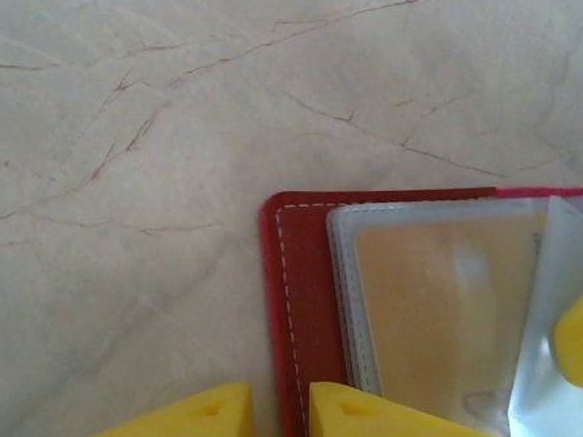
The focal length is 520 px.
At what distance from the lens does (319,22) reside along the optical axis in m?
0.120

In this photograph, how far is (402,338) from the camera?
105 mm

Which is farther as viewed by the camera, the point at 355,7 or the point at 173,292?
the point at 355,7

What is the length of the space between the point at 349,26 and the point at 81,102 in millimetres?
65

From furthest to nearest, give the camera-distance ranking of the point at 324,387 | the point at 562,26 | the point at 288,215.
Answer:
the point at 562,26 > the point at 288,215 > the point at 324,387

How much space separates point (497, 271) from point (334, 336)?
0.136 feet

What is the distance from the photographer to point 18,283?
3.41 inches

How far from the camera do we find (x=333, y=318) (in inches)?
4.09

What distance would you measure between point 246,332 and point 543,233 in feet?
0.250

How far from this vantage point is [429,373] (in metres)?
0.105

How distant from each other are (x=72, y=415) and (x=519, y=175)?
115 mm

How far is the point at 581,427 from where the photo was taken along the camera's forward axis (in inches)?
4.41

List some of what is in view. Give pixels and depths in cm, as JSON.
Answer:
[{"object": "gold credit card", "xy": [443, 306], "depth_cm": 11.0}]

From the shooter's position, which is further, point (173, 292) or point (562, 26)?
point (562, 26)

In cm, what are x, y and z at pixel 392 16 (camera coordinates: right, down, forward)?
(2.5, -5.1, 12.9)

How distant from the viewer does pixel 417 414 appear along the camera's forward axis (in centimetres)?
7.6

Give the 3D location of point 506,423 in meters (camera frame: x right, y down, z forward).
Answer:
(0.045, 0.043, 0.108)

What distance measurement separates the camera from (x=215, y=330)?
0.319ft
